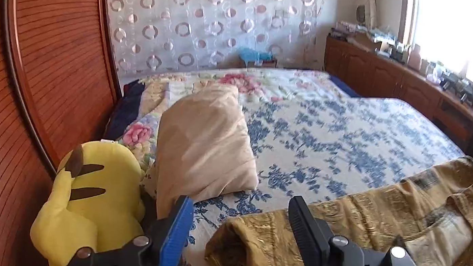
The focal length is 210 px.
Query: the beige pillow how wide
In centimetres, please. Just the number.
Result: 14.8
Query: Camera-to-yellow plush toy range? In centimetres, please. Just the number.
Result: 31.2
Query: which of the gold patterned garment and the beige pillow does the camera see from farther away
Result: beige pillow
